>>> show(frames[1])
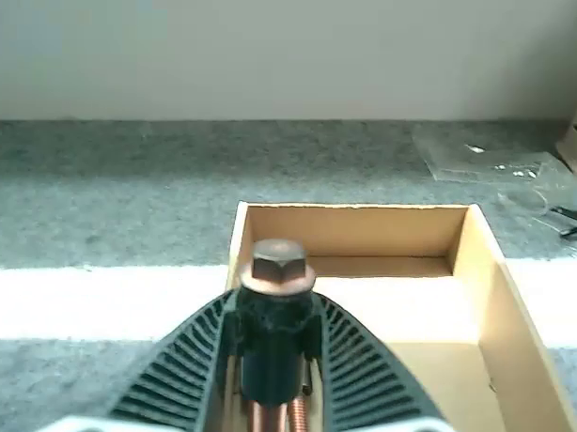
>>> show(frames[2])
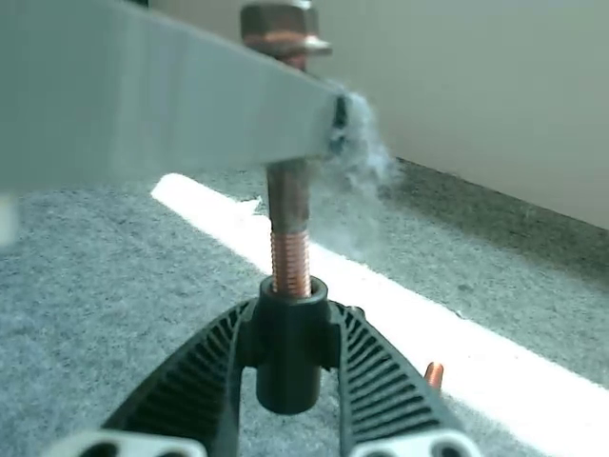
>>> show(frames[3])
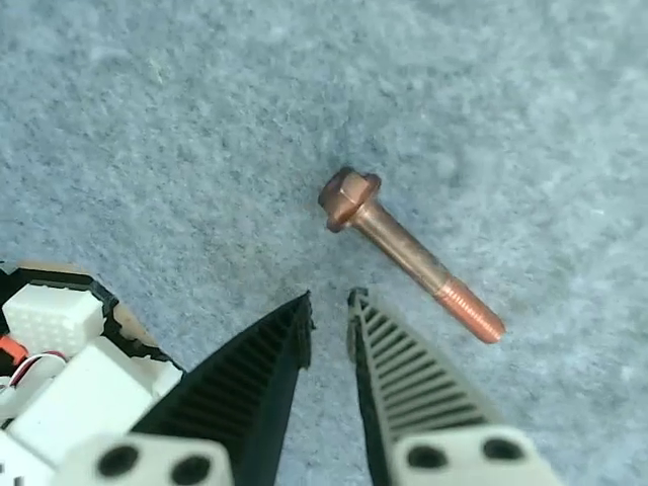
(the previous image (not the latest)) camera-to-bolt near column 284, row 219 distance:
107 millimetres
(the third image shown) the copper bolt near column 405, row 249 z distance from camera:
143 millimetres
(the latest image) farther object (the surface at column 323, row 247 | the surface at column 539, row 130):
the surface at column 323, row 247
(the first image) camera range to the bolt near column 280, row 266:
108 millimetres
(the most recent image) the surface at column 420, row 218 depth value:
137 millimetres
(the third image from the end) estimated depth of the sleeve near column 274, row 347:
113 millimetres
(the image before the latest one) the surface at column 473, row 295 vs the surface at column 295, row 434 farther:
the surface at column 473, row 295
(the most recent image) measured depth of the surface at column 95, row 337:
214 millimetres
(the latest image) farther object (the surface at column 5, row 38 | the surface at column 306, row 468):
the surface at column 306, row 468
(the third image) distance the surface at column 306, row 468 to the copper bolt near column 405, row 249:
165 millimetres
